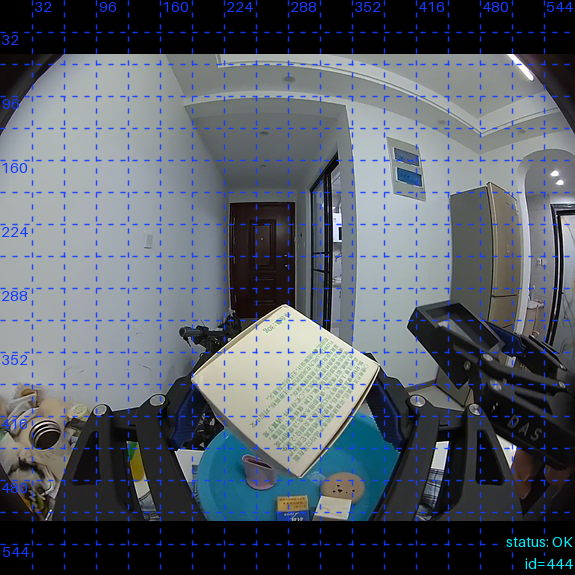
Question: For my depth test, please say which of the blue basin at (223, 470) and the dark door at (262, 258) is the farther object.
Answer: The dark door

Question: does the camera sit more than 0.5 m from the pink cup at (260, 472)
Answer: Nope

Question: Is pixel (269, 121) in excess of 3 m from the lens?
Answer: Nope

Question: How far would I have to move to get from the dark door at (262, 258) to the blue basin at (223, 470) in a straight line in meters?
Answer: 3.83 m

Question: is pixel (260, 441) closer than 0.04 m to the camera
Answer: Nope

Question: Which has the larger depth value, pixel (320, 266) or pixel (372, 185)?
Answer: Pixel (320, 266)

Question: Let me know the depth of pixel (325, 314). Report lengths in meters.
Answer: 2.55 m

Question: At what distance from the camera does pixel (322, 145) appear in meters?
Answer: 1.92 m

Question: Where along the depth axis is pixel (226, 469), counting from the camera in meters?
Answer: 0.28 m

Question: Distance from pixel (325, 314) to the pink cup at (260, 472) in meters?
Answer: 2.31 m

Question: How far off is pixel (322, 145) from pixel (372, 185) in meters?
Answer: 1.04 m

